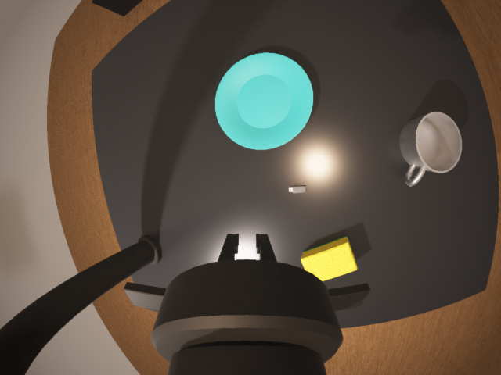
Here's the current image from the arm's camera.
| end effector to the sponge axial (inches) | 5.2 |
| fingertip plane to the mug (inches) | 6.0 |
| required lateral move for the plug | right |
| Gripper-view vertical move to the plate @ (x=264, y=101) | up |
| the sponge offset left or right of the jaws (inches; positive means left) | -5.7 |
